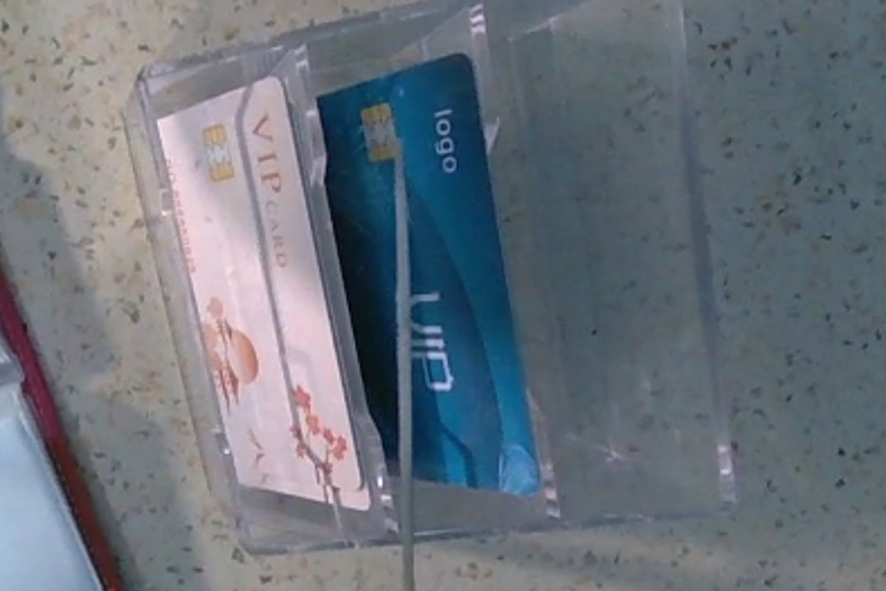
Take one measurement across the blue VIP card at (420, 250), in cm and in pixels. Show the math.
Real size ≈ 8.4 cm
Opposite edges: (391, 74), (459, 484)
Size in the image = √((459 - 391)² + (484 - 74)²) = 416 px
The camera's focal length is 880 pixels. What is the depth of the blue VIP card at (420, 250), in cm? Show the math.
Depth = focal length · real size / size in the image = 880 · 8.4 / 416 = 17.8 cm
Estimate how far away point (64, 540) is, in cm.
22.9
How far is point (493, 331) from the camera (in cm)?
17.0
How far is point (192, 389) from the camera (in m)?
0.23
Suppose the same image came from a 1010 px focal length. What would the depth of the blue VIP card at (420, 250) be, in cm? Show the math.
Depth = focal length · real size / size in the image = 1010 · 8.4 / 416 = 20.4 cm
